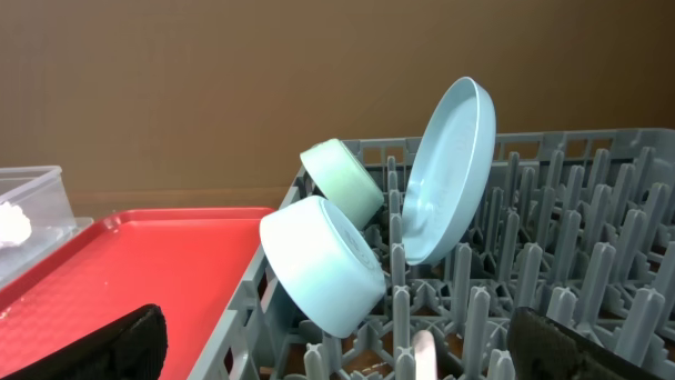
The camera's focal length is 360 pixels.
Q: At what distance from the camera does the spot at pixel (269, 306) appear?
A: Looks like 282 millimeters.
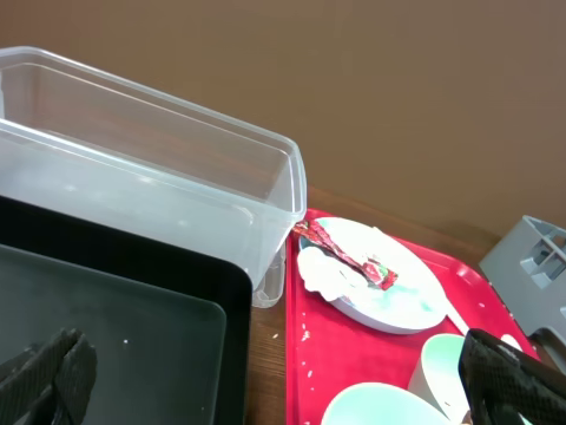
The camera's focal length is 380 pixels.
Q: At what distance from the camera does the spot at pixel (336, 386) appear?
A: Looks like 306 millimeters.
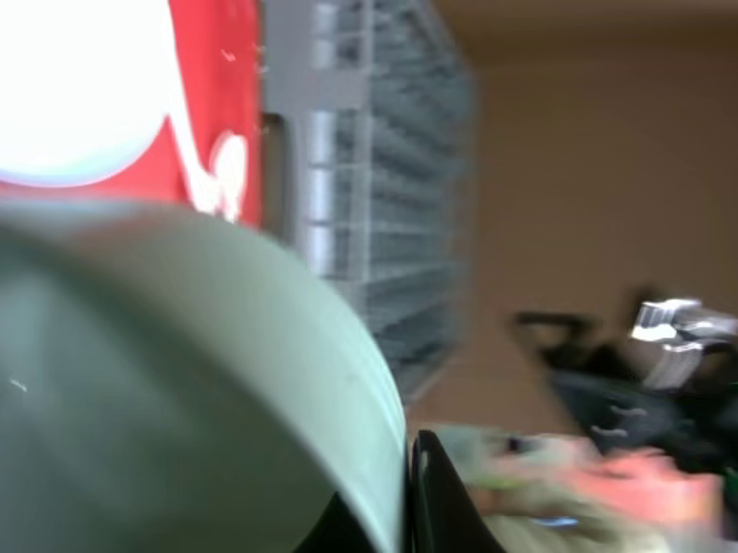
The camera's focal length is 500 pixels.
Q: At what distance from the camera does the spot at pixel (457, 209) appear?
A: Looks like 916 millimeters.
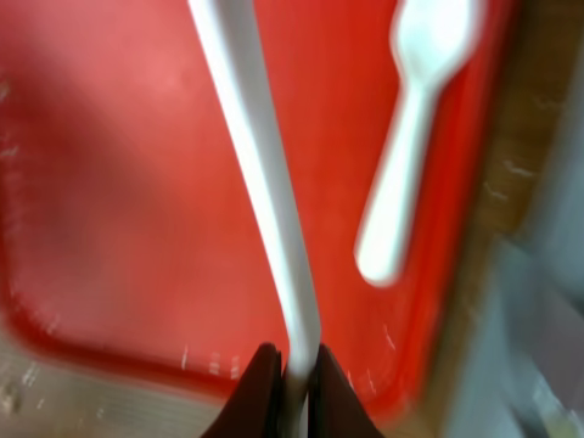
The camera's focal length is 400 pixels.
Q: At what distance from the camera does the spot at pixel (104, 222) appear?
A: Looks like 258 millimeters.
